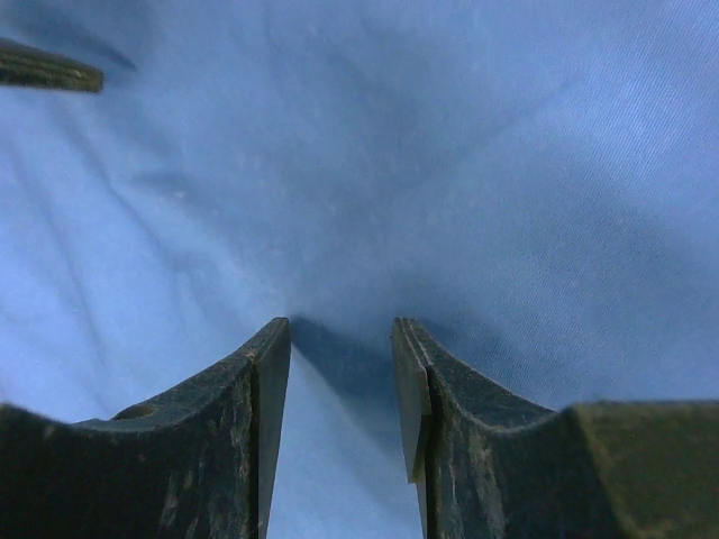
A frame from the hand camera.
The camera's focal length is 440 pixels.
Query: Distance of the spot at pixel (521, 207) from the lens?
Result: around 5 inches
Query: how far away is the spot at pixel (45, 30) from the camera in this shot
Result: around 7 inches
Query: Give me the range from the camera to the spot at pixel (460, 314).
Result: around 6 inches
Query: Tell me how far into the scene the spot at pixel (144, 382) sits, measured from the camera.
Result: around 8 inches
Query: Looking at this photo, is the spot at pixel (603, 374) or the spot at pixel (221, 151) farther from where the picture was taken?
Result: the spot at pixel (221, 151)
